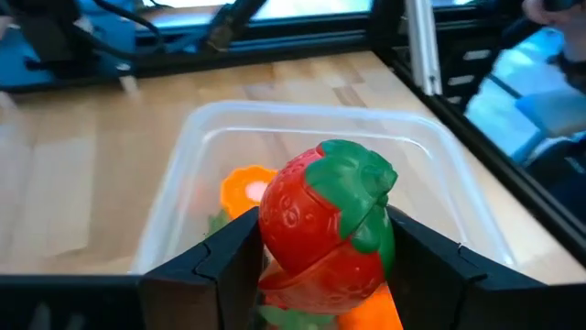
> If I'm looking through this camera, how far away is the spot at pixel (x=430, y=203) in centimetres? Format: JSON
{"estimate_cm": 23.7}
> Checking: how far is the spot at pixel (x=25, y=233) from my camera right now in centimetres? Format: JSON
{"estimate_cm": 19.4}
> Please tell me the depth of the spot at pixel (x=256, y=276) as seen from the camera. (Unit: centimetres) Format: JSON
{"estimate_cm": 8.8}
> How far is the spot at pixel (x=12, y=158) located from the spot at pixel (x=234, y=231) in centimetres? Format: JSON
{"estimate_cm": 25.8}
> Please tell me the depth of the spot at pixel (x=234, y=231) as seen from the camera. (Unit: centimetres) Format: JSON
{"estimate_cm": 8.1}
